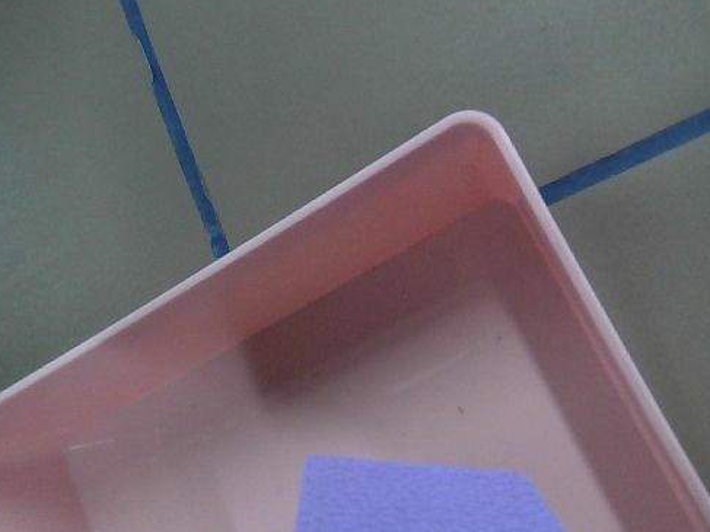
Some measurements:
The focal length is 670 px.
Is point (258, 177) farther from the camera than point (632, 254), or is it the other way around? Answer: point (258, 177)
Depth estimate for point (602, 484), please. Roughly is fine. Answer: roughly 303 millimetres
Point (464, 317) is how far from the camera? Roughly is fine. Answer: roughly 331 millimetres
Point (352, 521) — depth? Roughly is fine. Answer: roughly 119 millimetres
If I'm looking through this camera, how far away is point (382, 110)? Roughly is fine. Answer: roughly 356 millimetres
